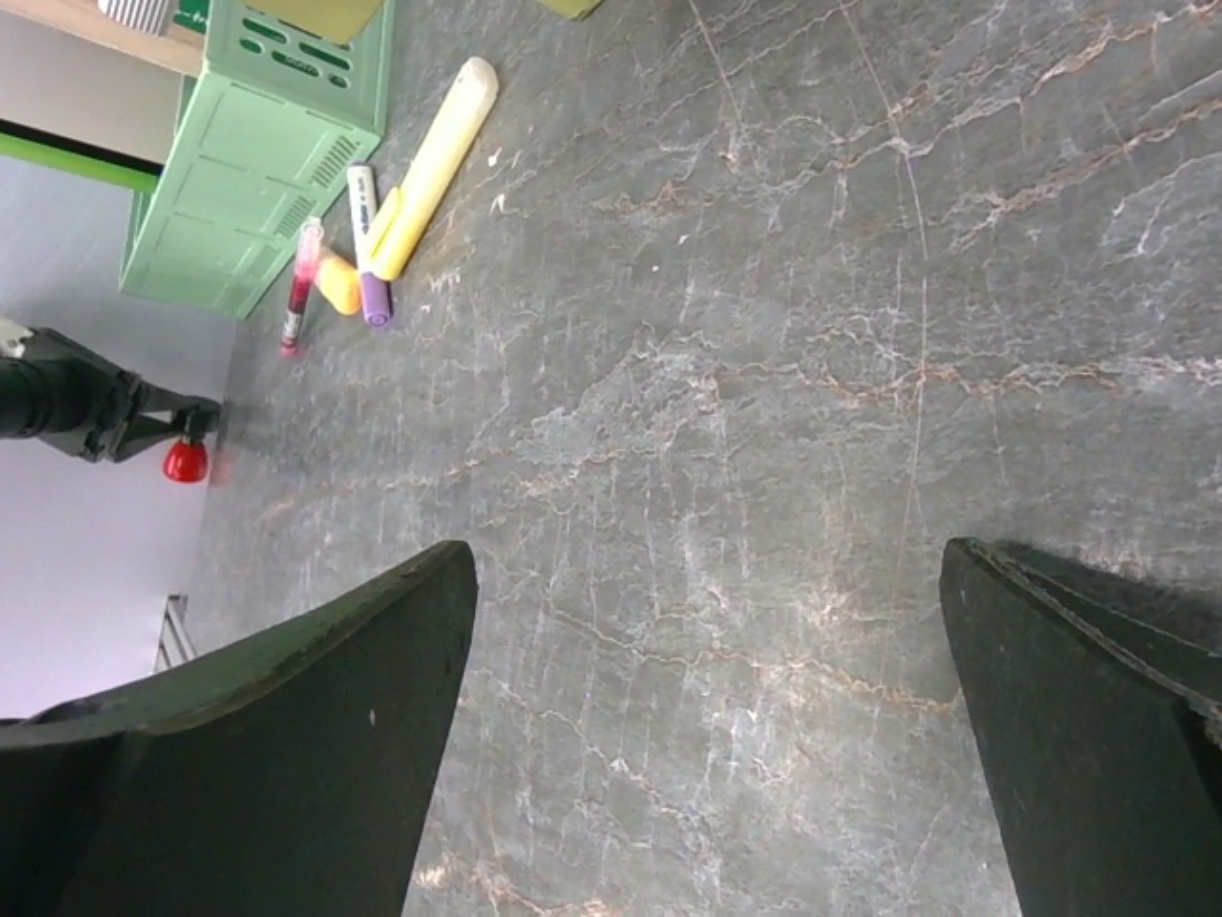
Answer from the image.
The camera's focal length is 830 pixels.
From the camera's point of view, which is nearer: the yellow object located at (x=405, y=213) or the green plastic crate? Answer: Closer: the yellow object
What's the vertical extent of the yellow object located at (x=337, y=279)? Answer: It's 1.7 cm tall.
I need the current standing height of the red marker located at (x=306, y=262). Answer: Its top is 2.7 cm up.
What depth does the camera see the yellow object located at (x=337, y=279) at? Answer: The depth is 43.9 cm.
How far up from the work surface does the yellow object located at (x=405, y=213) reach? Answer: It stands 1.7 cm high.
